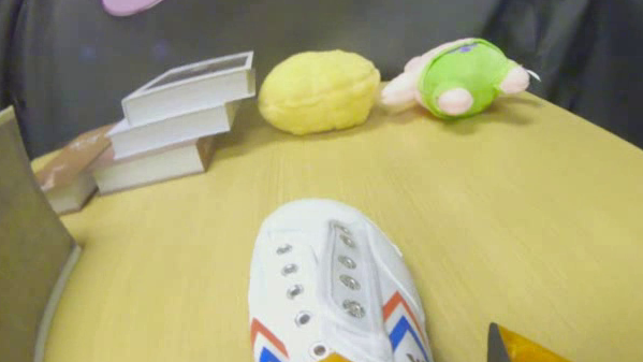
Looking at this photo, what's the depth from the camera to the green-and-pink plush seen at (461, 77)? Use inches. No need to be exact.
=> It's roughly 16 in from the lens.
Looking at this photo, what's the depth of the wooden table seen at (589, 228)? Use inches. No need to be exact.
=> It's roughly 9 in from the lens.
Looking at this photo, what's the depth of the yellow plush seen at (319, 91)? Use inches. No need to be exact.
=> It's roughly 17 in from the lens.
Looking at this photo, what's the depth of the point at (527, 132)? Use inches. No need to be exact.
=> It's roughly 15 in from the lens.
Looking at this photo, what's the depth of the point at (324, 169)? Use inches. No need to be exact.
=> It's roughly 15 in from the lens.
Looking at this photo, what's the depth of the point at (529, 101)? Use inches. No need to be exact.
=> It's roughly 18 in from the lens.
